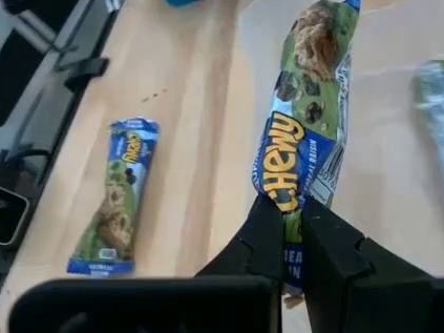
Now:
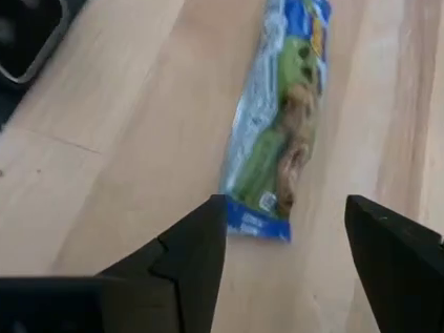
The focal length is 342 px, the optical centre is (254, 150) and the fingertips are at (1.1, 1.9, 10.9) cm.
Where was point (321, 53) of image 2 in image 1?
[136, 158]
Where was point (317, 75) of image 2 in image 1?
[126, 173]
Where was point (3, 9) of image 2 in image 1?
out of view
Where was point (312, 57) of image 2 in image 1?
[121, 165]
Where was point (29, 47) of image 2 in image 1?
[9, 226]
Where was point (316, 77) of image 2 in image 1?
[125, 175]
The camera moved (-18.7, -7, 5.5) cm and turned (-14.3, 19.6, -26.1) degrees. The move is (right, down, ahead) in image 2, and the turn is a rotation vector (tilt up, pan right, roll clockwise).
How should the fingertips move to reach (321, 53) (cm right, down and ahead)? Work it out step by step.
Same point in image 1: (136, 158)
Lens distortion: small
Without the rotation = (136, 158) rotated by (14.3, -19.6, 26.1) degrees = (8, -33)
Parallax in x = 8 - 321 = -313 px
Pixels from centre = 8 - 254 = -246 px
Depth = (focal length * move right - pixels from centre * move ahead) / parallax = (342 * (-18.7) - (-246) * 5.5) / (-313) = (-6395.4 - (-1353)) / (-313) = -5042.4 / (-313) = 16.1 cm
Right of the camera = (x - centre x) * depth / focal length = (321 - 254) * 16.1 / 342 = 3.2 cm
Down from the camera = (y - centre y) * depth / focal length = (53 - 150) * 16.1 / 342 = -4.6 cm
Offset = (right, down, depth) - fingertips = (3.2, -4.6, 16.1) - (1.1, 1.9, 10.9) = (2.1, -6.5, 5.2) cm
Between the fingers? no
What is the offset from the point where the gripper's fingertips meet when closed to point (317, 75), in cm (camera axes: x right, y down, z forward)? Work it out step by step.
Same point in image 1: (126, 173)
Lens distortion: small
Without the rotation = (126, 173) rotated by (14.3, -19.6, 26.1) degrees = (-13, -22)
Parallax in x = -13 - 317 = -330 px
Pixels from centre = -13 - 254 = -267 px
Depth = (focal length * move right - pixels from centre * move ahead) / parallax = (342 * (-18.7) - (-267) * 5.5) / (-330) = (-6395.4 - (-1468.5)) / (-330) = -4926.9 / (-330) = 14.9 cm
Right of the camera = (x - centre x) * depth / focal length = (317 - 254) * 14.9 / 342 = 2.7 cm
Down from the camera = (y - centre y) * depth / focal length = (75 - 150) * 14.9 / 342 = -3.3 cm
Offset = (right, down, depth) - fingertips = (2.7, -3.3, 14.9) - (1.1, 1.9, 10.9) = (1.6, -5.2, 4.0) cm
Between the fingers? no
